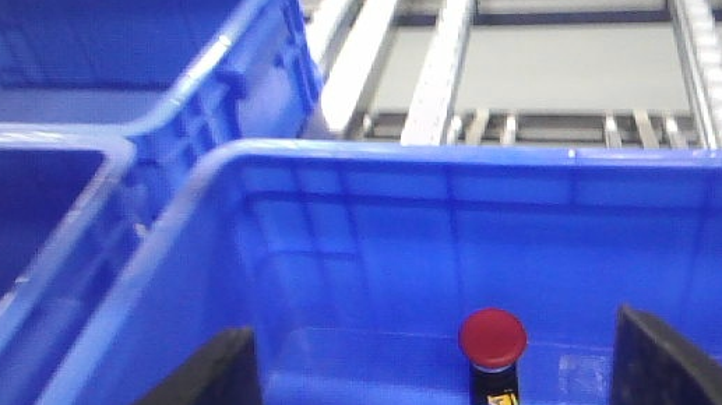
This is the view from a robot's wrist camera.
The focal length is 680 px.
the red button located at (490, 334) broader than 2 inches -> no
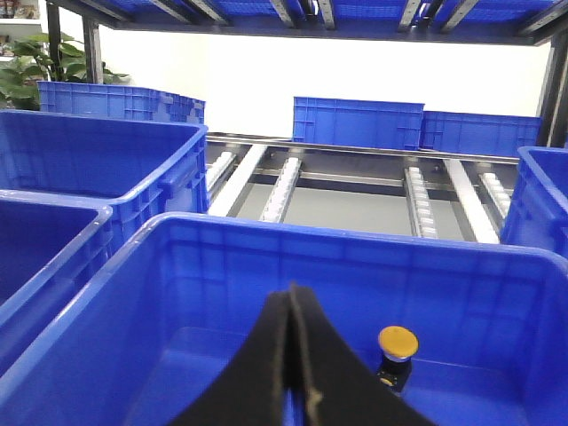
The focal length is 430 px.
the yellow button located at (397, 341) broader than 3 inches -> no
